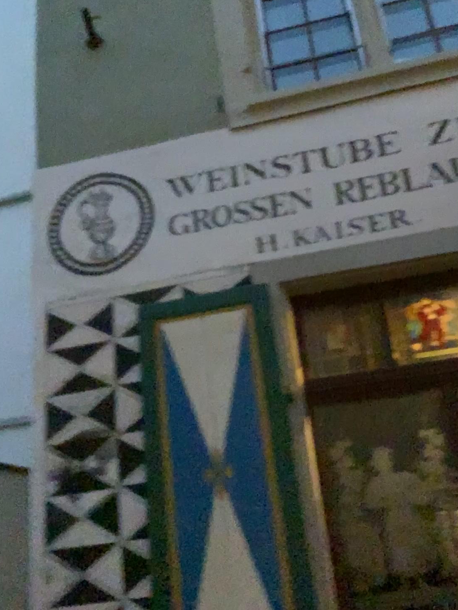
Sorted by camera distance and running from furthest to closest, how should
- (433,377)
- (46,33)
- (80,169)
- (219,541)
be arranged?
(46,33)
(80,169)
(433,377)
(219,541)

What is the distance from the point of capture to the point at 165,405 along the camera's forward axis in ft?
11.8

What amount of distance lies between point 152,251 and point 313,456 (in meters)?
1.50

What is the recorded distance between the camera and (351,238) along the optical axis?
3730 millimetres

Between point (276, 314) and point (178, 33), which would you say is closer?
point (276, 314)

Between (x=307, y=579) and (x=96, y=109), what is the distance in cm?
315

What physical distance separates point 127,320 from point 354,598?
1854 millimetres

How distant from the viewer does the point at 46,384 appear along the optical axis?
12.8 feet

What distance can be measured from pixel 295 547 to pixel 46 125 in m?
3.13

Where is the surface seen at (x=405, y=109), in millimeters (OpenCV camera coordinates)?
(1032, -1142, 3892)

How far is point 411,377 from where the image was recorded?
11.9ft

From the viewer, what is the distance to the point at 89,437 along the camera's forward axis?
12.3 feet

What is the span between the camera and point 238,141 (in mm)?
4124

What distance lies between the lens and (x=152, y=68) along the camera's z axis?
14.7 ft

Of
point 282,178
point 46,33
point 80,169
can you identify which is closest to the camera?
point 282,178

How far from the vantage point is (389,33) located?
13.8 feet

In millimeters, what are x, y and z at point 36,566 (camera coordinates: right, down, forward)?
(-1009, 1367, 3654)

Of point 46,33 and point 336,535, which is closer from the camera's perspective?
point 336,535

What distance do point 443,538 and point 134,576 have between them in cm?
153

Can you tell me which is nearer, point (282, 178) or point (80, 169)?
point (282, 178)

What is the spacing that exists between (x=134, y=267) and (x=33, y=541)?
5.20 feet

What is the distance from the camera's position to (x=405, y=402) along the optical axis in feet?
11.8

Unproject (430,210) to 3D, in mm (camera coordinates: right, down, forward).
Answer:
(1099, -515, 3662)
